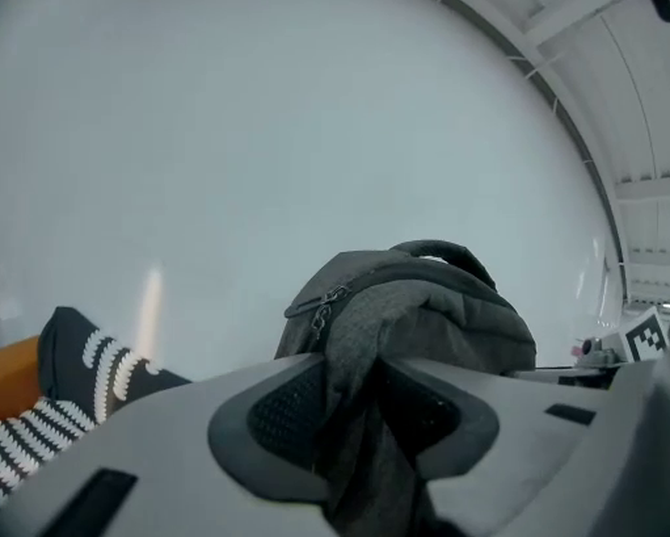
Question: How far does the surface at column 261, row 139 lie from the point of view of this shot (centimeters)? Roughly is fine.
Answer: 44 centimetres

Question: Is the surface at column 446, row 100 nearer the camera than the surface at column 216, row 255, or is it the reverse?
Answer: the surface at column 216, row 255

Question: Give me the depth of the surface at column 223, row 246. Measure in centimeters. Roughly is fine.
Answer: 44 centimetres

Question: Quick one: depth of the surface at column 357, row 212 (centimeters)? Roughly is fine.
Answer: 50 centimetres

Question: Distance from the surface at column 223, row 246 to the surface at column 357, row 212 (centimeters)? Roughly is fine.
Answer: 34 centimetres

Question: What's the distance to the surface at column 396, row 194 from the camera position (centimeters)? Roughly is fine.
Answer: 52 centimetres

